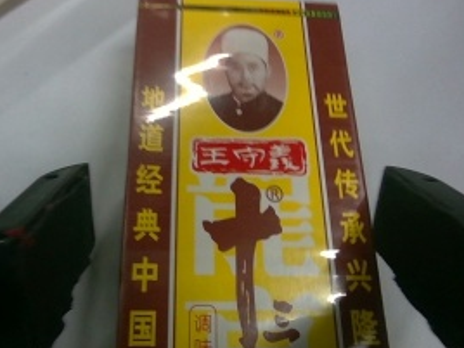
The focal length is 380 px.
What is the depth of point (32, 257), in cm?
6.4
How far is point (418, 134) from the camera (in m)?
0.125
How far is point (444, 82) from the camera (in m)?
0.133
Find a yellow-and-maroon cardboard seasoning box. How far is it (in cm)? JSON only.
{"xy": [251, 303], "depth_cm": 8.1}
